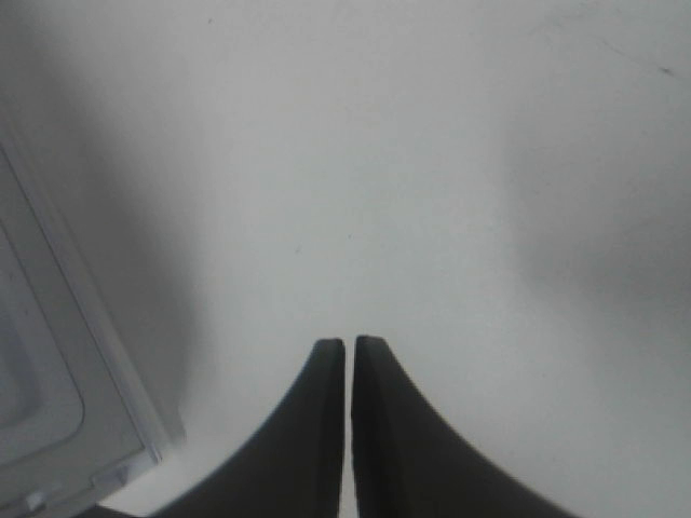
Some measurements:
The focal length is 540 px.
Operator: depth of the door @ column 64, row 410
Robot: 28 centimeters
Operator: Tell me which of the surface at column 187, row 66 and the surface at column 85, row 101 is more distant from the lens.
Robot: the surface at column 85, row 101
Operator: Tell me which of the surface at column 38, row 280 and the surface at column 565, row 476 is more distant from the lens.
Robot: the surface at column 38, row 280
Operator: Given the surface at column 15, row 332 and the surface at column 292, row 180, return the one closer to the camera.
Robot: the surface at column 292, row 180
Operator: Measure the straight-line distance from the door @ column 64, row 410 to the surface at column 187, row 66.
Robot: 19 centimeters
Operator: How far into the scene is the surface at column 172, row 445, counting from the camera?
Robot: 29 centimeters
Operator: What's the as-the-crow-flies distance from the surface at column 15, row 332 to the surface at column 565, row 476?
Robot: 27 centimeters
